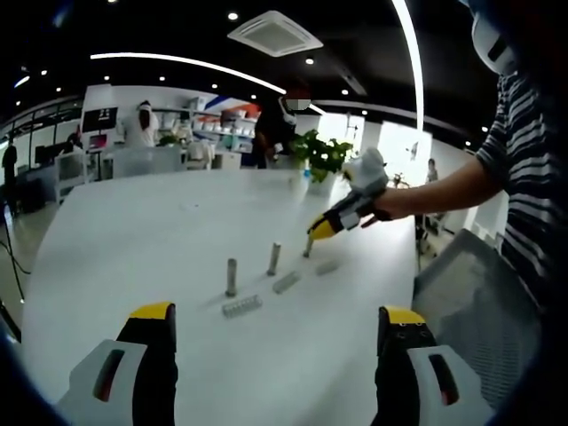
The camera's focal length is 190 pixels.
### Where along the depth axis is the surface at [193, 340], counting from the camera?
Approx. 0.160 metres

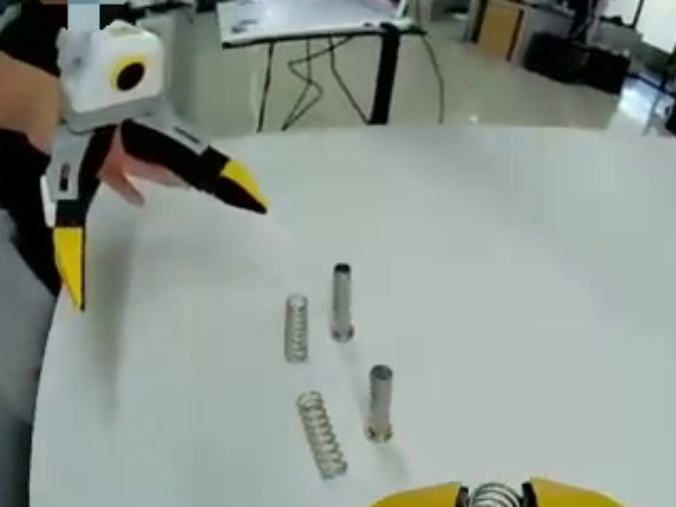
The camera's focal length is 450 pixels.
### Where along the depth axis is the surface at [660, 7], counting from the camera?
Approx. 3.859 metres

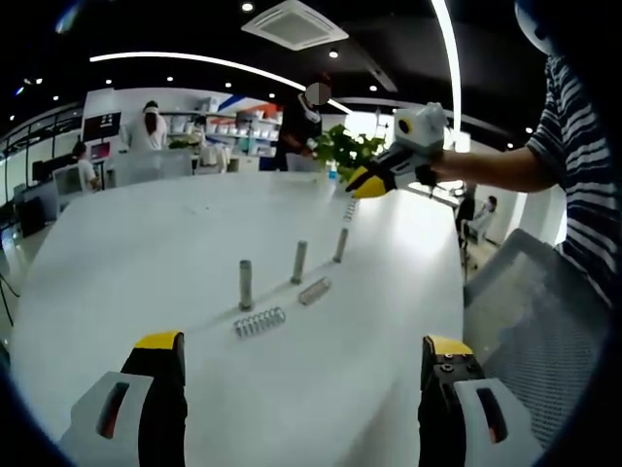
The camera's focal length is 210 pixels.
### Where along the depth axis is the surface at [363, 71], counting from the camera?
Approx. 3.072 metres

